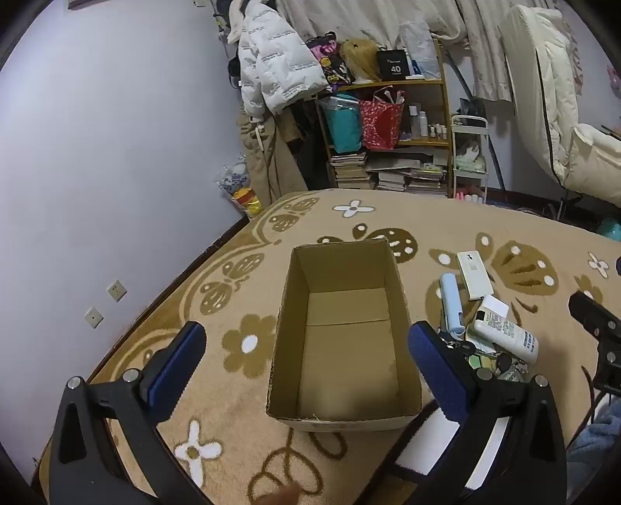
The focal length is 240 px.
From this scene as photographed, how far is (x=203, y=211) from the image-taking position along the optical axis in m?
1.30

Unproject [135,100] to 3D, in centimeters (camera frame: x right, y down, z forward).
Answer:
(-89.0, -79.1, 79.7)

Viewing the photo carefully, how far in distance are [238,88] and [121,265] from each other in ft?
4.12

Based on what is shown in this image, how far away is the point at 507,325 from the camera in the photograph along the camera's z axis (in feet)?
0.77

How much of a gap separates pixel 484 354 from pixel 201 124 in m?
1.54

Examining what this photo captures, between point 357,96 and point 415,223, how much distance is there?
34.42 inches

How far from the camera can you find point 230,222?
1459 mm

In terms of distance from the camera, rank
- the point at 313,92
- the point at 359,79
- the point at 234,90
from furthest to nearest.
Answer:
the point at 234,90, the point at 359,79, the point at 313,92

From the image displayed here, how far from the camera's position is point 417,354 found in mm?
93

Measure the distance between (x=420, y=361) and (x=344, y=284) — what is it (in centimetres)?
31.2

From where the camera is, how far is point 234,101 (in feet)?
4.18

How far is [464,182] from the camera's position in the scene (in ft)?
3.57

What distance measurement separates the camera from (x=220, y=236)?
55.87 inches

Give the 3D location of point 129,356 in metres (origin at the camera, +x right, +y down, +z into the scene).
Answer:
(-0.400, 0.229, 0.392)

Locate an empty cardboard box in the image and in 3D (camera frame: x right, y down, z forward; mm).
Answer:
(288,342), at (-24, 108, 280)

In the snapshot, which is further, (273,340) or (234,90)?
(234,90)

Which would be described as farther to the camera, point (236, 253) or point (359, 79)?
point (359, 79)

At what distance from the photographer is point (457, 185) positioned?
1094 millimetres
